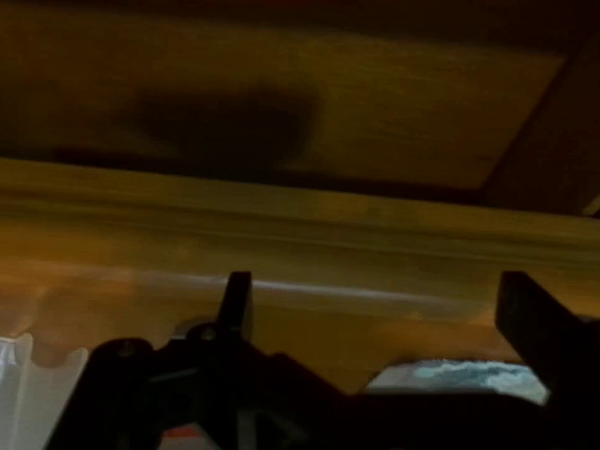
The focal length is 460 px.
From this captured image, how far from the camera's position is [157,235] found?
0.209 metres

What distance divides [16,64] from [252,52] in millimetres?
212

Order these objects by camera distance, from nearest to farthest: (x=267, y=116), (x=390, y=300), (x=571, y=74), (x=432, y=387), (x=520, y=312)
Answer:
1. (x=520, y=312)
2. (x=390, y=300)
3. (x=432, y=387)
4. (x=571, y=74)
5. (x=267, y=116)

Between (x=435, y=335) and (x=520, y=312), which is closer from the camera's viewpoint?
(x=520, y=312)

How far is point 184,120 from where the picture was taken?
0.443 meters

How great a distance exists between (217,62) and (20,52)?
0.170m

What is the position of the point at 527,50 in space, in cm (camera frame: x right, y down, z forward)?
(17.9, -13.7, 36.6)

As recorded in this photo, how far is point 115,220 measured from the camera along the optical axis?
21.2cm

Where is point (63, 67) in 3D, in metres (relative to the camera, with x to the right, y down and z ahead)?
(-0.209, -0.139, 0.401)

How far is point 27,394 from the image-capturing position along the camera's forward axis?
0.249 m

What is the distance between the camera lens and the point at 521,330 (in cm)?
14.6

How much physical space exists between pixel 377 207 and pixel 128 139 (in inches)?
11.73

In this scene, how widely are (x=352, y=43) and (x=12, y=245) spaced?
285mm

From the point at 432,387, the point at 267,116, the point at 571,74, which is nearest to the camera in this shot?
the point at 432,387

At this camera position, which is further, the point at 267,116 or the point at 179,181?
the point at 267,116

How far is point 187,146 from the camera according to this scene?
0.471 m

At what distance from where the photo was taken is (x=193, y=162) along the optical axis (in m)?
0.489

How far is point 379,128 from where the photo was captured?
439mm

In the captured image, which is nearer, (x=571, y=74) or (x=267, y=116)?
(x=571, y=74)

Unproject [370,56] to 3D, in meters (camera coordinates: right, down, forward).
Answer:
(0.058, -0.138, 0.378)

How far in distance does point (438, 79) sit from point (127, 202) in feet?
0.916

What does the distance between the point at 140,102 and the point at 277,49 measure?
0.143 m

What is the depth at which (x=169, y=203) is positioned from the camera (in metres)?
0.257
